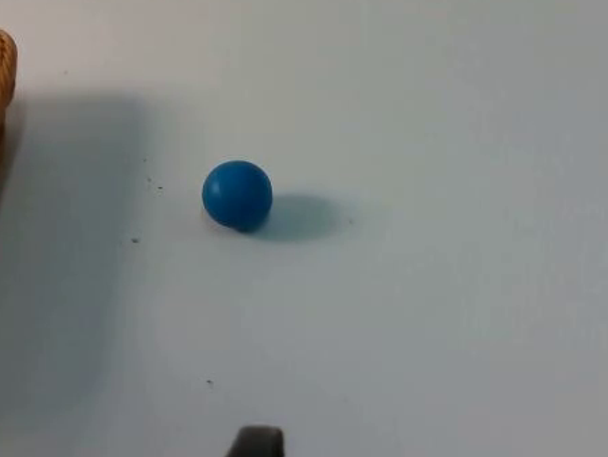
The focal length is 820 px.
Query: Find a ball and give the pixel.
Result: 237,195
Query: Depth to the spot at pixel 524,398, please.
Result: 43.2 cm
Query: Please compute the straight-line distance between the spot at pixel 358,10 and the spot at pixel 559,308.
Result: 32.9 cm
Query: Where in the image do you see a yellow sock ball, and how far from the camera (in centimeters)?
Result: I don't see the yellow sock ball anywhere in the frame.
